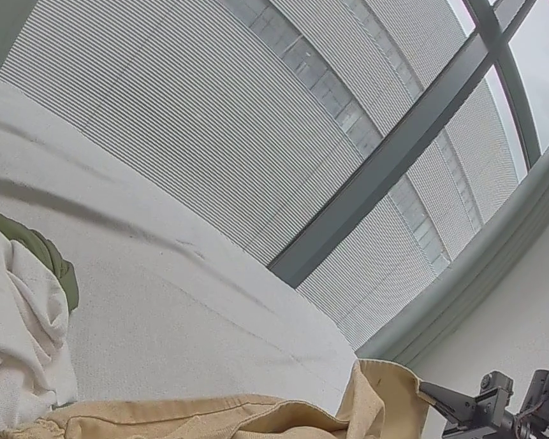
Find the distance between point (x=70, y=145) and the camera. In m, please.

The depth of point (x=70, y=145) is 0.617 meters.

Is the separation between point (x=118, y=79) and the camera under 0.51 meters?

No.

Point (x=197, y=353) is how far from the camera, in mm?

The camera is separated from point (x=197, y=353) by 331 millimeters.

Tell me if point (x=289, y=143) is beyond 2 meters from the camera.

No.

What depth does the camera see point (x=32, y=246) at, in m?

The camera is separated from point (x=32, y=246) by 0.194 meters.

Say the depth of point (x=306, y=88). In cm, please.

The range from the camera to point (x=306, y=88) is 131.1 centimeters.

